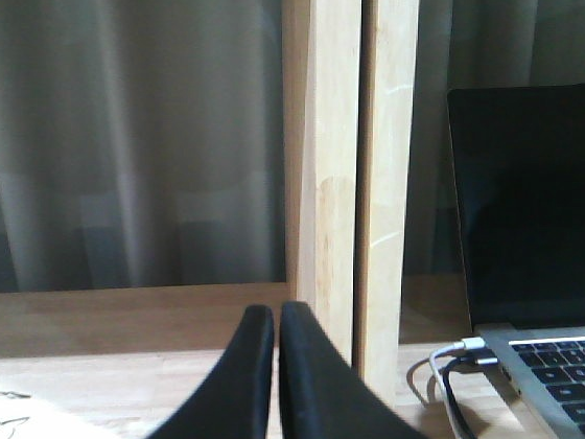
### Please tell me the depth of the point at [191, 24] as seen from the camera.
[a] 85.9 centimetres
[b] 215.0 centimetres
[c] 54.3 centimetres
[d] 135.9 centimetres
c

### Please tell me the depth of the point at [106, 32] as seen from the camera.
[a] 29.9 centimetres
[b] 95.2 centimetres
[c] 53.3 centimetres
c

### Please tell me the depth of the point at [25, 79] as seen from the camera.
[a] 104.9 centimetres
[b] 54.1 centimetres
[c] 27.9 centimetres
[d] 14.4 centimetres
b

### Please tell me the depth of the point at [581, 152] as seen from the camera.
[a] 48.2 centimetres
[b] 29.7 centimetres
a

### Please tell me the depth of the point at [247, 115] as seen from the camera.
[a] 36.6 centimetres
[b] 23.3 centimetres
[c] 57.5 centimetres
c

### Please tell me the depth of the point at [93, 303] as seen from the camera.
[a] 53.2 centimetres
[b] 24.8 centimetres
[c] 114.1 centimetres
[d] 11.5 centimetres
a

